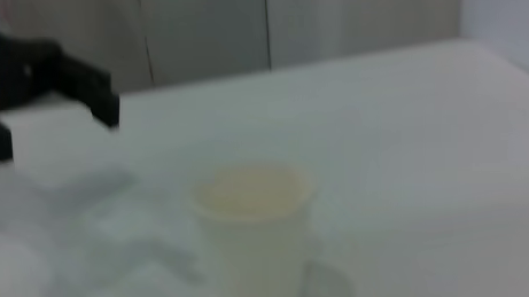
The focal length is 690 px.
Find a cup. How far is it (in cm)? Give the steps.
Position in the image: (255, 242)
Edges: (205, 244), (309, 244)
Apparent span = 309 - 205 = 104 px
True span: about 6.3 cm
Depth = focal length * true span / apparent span = 690 * 6.3 / 104 = 41.8 cm
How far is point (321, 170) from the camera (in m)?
0.59
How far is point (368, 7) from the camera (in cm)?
146.6
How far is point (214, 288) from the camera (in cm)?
46.7
